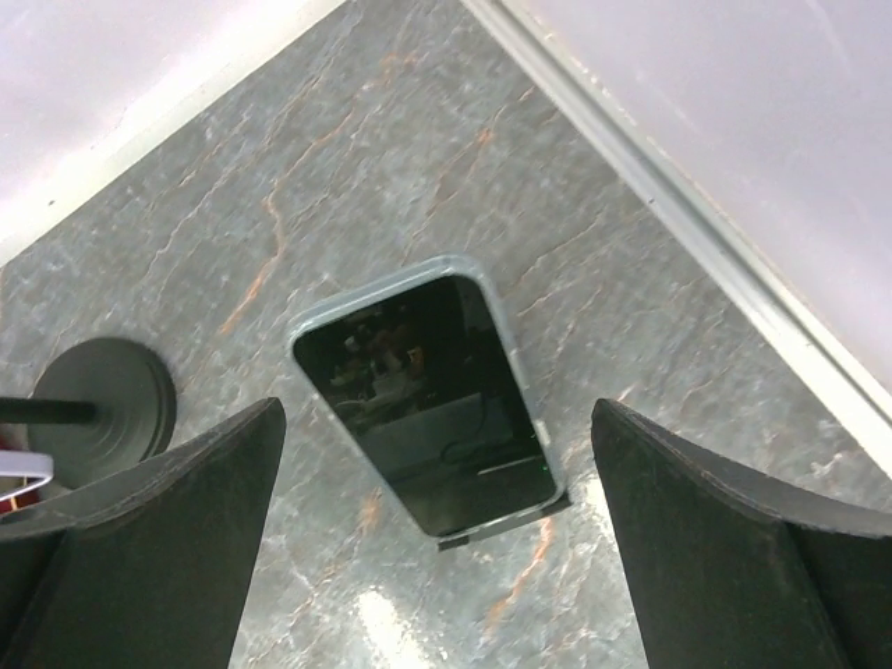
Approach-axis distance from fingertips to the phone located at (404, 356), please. around 0.038m
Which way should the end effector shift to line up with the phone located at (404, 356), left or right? left
